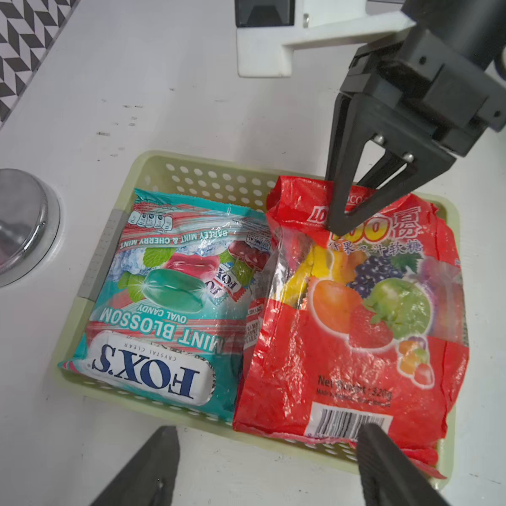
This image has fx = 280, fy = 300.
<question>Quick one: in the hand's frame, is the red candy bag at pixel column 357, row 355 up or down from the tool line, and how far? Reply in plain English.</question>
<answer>In the gripper frame, the vertical correction needed to align with the red candy bag at pixel column 357, row 355 is 34 mm down.</answer>
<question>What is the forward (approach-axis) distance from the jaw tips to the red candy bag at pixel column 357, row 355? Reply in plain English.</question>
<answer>Depth-wise, along the approach, the red candy bag at pixel column 357, row 355 lies in front of the fingers by 71 mm.</answer>
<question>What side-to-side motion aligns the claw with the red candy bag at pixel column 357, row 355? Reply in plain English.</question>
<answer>Laterally, the red candy bag at pixel column 357, row 355 lies away from the gripper tips by 64 mm right.</answer>
